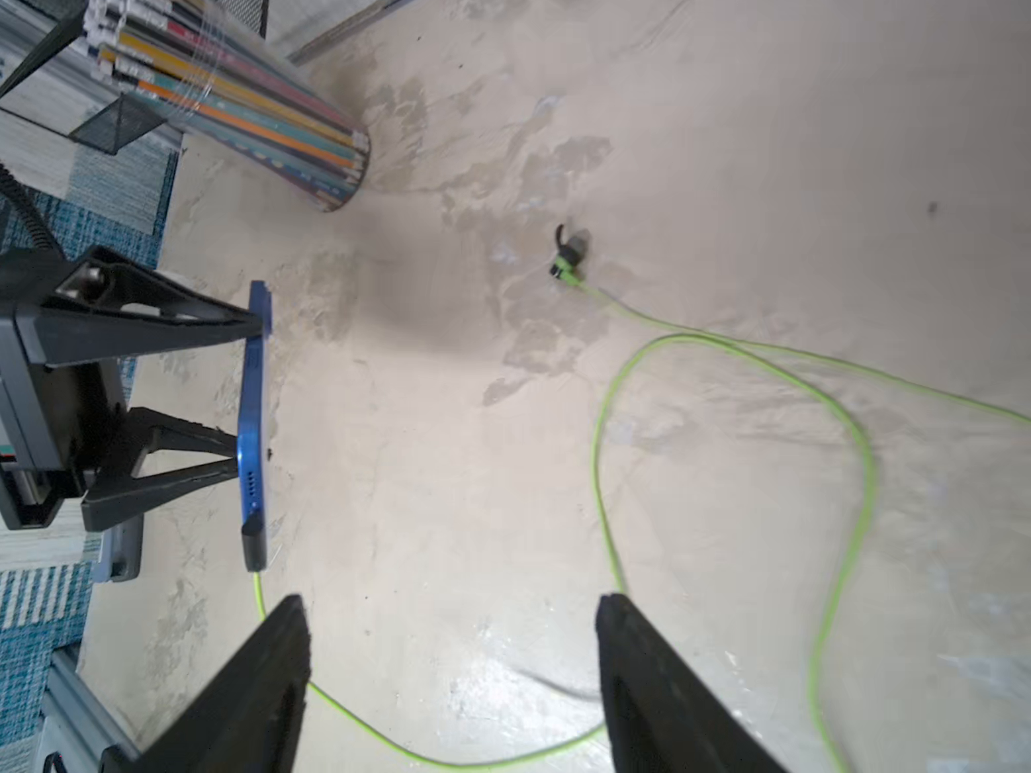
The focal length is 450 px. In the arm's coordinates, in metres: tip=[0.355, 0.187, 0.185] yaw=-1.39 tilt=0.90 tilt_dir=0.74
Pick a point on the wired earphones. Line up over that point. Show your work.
Wired earphones: pixel (596, 453)
Where the gripper would land: (640, 554)
Gap right in the picture ≈ -0.018 m
Gap up in the picture ≈ 0.050 m
Picture right, in the arm's axes = (cos(yaw), sin(yaw)) = (cos(-1.39), sin(-1.39)) = (0.180, -0.984)
Picture up, in the arm's axes = (-sin(yaw), cos(yaw)) = (0.984, 0.180)
Move = gap right × picture right + gap up × picture up = -0.018 × (0.180, -0.984) + 0.050 × (0.984, 0.180) = (0.046, 0.027) m
Goal = tip + move = (0.355, 0.187) + (0.046, 0.027) = (0.401, 0.214) m
Distance to move = √(0.046² + 0.027²) = 0.053 m
Lined up before the move (within 0.02 m)? 0.053 ≥ 0.02, so no
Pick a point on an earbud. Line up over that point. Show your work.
Earbud: pixel (568, 257)
Where the gripper would land: (640, 554)
Gap right in the picture ≈ -0.023 m
Gap up in the picture ≈ 0.159 m
Picture right, in the arm's axes = (cos(yaw), sin(yaw)) = (cos(-1.39), sin(-1.39)) = (0.180, -0.984)
Picture up, in the arm's axes = (-sin(yaw), cos(yaw)) = (0.984, 0.180)
Move = gap right × picture right + gap up × picture up = -0.023 × (0.180, -0.984) + 0.159 × (0.984, 0.180) = (0.152, 0.051) m
Goal = tip + move = (0.355, 0.187) + (0.152, 0.051) = (0.507, 0.238) m
Distance to move = √(0.152² + 0.051²) = 0.160 m
Lined up before the move (within 0.02 m)? 0.160 ≥ 0.02, so no
